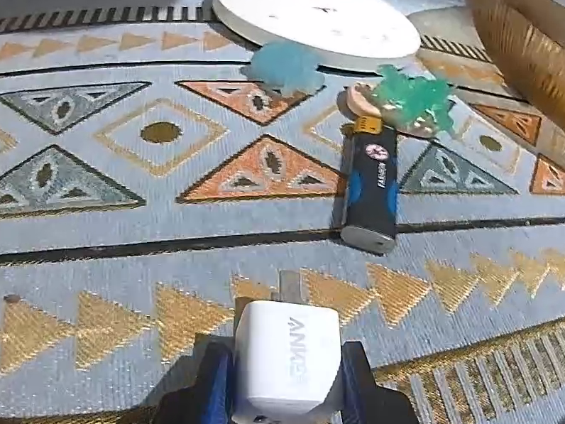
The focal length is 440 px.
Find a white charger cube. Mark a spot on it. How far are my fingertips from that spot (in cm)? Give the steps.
Where the fingertips would meet: pixel (280, 356), depth ≈ 13.1 cm
White charger cube: pixel (286, 366), depth ≈ 10.6 cm
Ahead = object depth − fingertip depth = 10.6 − 13.1 = -2.5 cm
Right of the fingertips ≈ 0.1 cm
Down from the fingertips ≈ -0.4 cm
Total distance = √(ahead² + right² + down²) = √((-2.5)² + 0.1² + (-0.4)²) = 2.5 cm
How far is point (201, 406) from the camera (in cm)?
8.9
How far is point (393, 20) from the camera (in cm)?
30.5
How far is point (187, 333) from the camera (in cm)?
13.4
